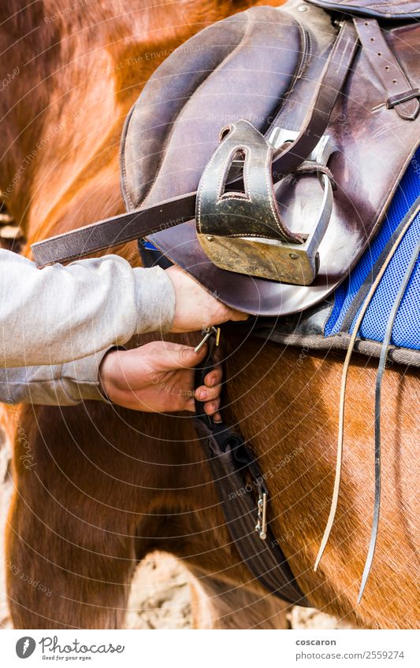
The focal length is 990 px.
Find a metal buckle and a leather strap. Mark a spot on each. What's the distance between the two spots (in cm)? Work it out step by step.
Metal buckle: at (262, 515), depth ≈ 114.6 cm
Leather strap: at (187, 203), depth ≈ 99.5 cm
Difference in the image plane ≈ 35.4 cm
Depth difference = 114.6 - 99.5 = 15.1 cm
Distance = √(difference in the image plane² + depth difference²) = √(35.4² + 15.1²) = 38.5 cm
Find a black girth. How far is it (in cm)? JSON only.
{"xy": [243, 499], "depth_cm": 116.2}
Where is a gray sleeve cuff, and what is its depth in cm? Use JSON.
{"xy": [154, 300], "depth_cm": 102.1}
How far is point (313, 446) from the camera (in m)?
1.052
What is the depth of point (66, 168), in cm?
130.3
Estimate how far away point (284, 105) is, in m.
1.085
